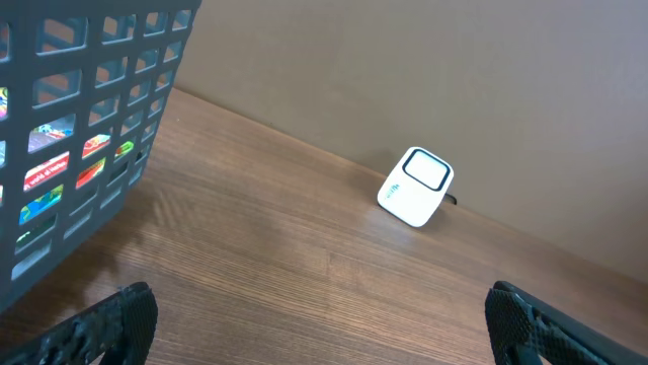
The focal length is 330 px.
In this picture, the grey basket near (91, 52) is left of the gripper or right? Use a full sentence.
To line up with the grey basket, the gripper must shift left.

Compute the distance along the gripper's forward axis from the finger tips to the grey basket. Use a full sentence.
In the gripper's forward direction, the gap from the tips to the grey basket measures 8.6 centimeters.

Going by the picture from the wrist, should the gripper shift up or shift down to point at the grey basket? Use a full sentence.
To aim directly at the grey basket, the end effector must shift, in its own camera frame, up.

